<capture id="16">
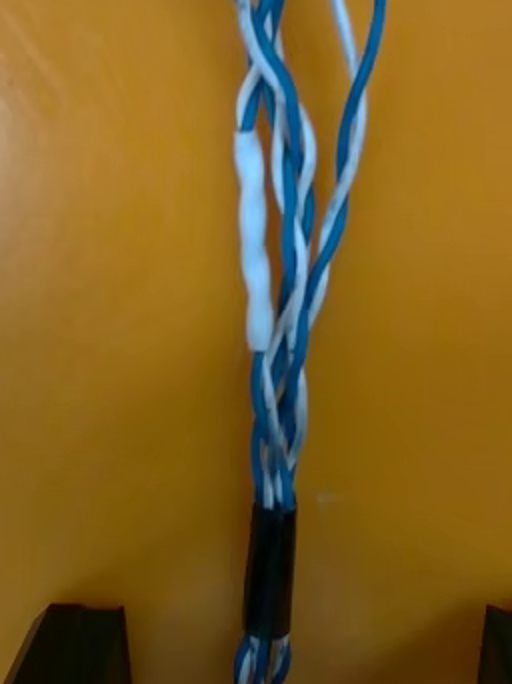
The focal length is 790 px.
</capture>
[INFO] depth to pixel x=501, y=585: 10.3 centimetres
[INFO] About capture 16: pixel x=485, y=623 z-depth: 10.4 centimetres
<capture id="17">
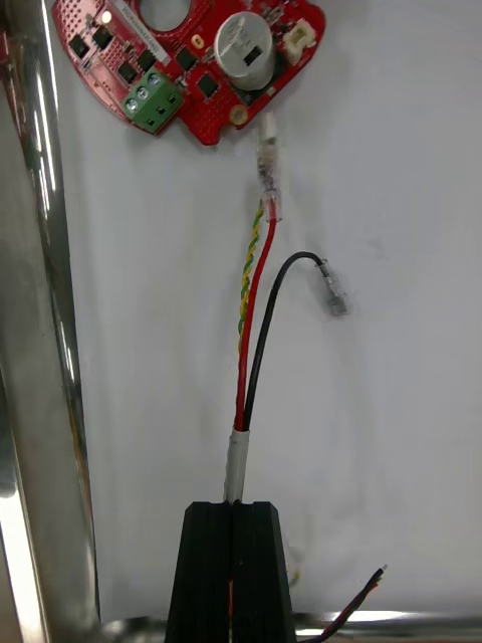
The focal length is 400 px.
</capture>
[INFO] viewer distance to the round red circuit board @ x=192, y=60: 12.5 centimetres
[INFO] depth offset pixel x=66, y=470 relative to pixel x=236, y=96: 2.7 centimetres
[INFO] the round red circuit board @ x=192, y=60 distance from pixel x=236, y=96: 1.8 centimetres
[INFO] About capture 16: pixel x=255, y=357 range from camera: 8.7 centimetres
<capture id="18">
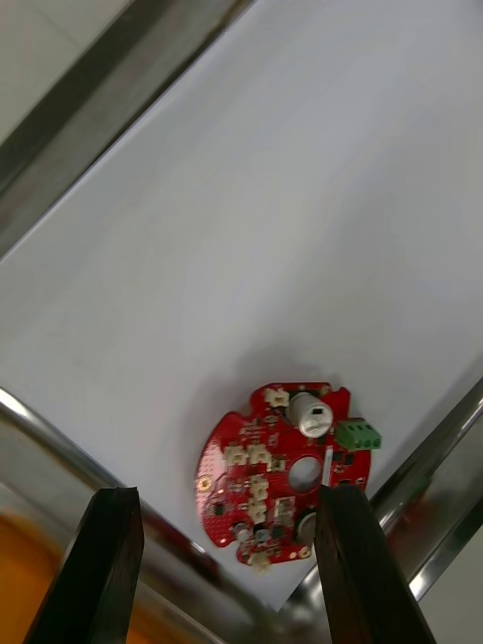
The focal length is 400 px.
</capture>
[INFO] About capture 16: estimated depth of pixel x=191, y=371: 9.1 centimetres
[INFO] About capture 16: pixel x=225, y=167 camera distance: 8.1 centimetres
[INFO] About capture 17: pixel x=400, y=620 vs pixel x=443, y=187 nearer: pixel x=443, y=187
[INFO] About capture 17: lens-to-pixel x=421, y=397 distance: 15.2 centimetres
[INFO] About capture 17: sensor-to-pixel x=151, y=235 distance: 14.4 centimetres
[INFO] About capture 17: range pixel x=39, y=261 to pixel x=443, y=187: 14.4 centimetres
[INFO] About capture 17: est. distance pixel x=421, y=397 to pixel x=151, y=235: 11.9 centimetres
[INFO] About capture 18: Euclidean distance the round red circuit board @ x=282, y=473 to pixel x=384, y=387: 6.8 centimetres
